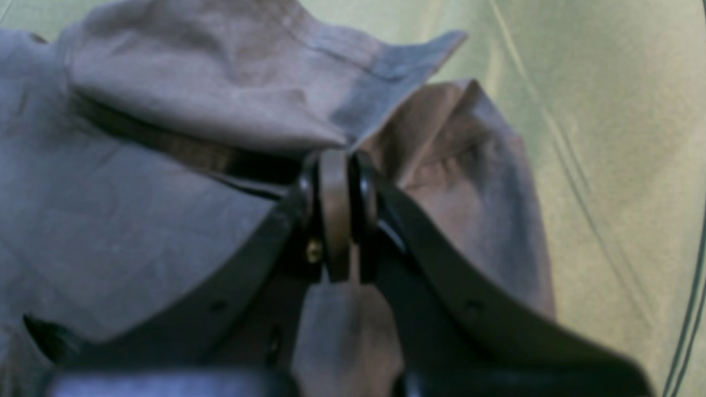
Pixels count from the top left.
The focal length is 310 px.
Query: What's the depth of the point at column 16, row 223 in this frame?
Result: about 124mm
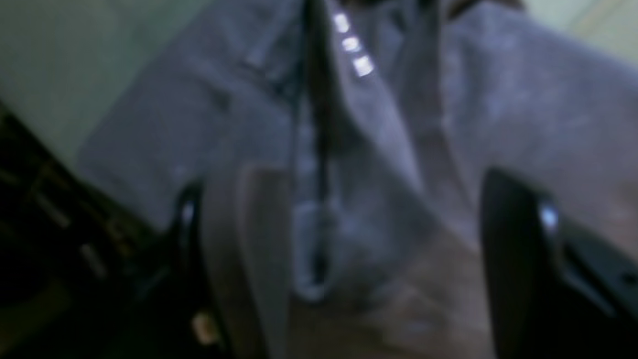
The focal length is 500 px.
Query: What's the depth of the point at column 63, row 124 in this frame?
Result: about 263mm
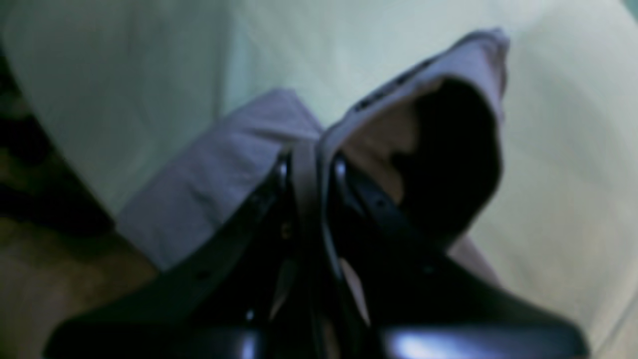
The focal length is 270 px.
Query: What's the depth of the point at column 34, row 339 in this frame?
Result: about 899mm
